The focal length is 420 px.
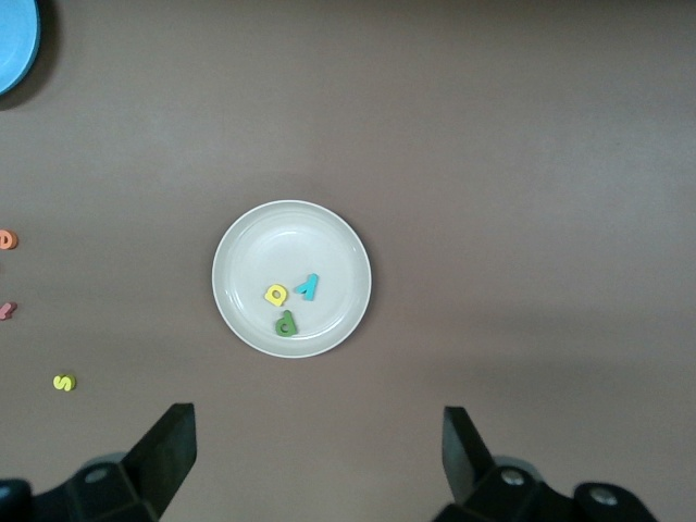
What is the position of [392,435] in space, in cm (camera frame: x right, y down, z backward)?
(5.6, 23.2, -56.4)

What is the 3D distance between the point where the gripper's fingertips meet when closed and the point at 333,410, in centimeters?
42.3

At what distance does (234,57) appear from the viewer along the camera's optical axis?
0.52 m

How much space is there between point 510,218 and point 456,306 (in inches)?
5.12

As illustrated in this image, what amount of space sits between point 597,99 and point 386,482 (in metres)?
0.56

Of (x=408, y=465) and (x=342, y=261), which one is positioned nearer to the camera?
(x=342, y=261)

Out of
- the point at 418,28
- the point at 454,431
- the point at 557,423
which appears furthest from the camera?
the point at 557,423

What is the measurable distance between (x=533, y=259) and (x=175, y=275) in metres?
0.46

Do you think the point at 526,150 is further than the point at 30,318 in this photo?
No

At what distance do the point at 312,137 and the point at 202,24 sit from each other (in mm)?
193

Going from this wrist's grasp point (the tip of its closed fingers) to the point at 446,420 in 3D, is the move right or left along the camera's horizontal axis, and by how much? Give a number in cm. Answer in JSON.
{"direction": "right", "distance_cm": 4.3}

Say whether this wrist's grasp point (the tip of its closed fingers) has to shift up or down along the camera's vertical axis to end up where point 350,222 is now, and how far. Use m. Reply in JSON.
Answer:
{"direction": "up", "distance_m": 0.111}

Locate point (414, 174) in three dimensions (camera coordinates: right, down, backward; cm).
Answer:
(8.0, -11.0, -52.4)

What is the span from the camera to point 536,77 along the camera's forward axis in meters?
0.51

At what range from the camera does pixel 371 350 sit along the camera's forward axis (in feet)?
1.81

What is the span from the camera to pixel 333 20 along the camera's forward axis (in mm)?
507

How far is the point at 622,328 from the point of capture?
53.6cm

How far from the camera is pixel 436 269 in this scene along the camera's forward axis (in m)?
0.54

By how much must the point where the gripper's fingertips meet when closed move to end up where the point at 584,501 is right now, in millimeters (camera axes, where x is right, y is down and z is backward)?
(64, -5, 69)

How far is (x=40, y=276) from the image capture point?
55.9cm

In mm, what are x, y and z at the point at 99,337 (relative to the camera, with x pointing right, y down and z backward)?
(-340, 102, -566)

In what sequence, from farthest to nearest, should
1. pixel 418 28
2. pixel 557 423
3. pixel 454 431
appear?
pixel 557 423, pixel 418 28, pixel 454 431

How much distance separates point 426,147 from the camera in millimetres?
520

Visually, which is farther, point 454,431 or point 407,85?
point 407,85

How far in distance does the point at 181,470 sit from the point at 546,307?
0.50 meters

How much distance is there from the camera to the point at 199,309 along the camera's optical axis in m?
0.56

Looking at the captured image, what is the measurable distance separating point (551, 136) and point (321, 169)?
0.29m
